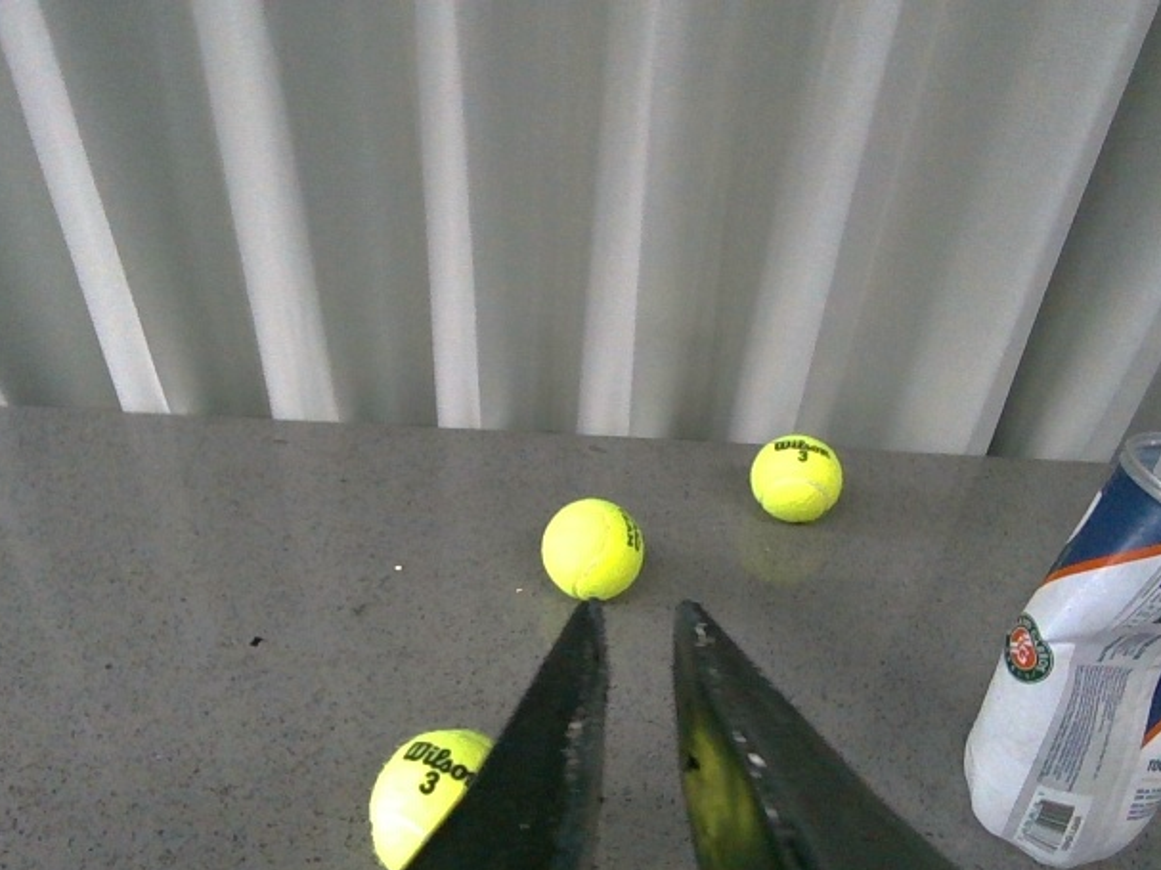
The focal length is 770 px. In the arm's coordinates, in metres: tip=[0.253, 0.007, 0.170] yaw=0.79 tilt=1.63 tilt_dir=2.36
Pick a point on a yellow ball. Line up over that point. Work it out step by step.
Yellow ball: pixel (591, 549)
Where the gripper would land: below the image
Offset right in the image ≈ 0.016 m
Offset up in the image ≈ 0.329 m
Image right, in the arm's axes = (cos(yaw), sin(yaw)) = (cos(0.79), sin(0.79)) = (0.704, 0.710)
Image up, in the arm's axes = (-sin(yaw), cos(yaw)) = (-0.710, 0.704)
Move = offset right * image right + offset up * image up = 0.016 * (0.704, 0.710) + 0.329 * (-0.710, 0.704) = (-0.222, 0.243) m
Goal = tip + move = (0.253, 0.007) + (-0.222, 0.243) = (0.031, 0.250) m
Length of the move = sqrt((-0.222)^2 + 0.243^2) = 0.329 m
Already lined up (within 0.02 m)? 0.329 >= 0.02, so no
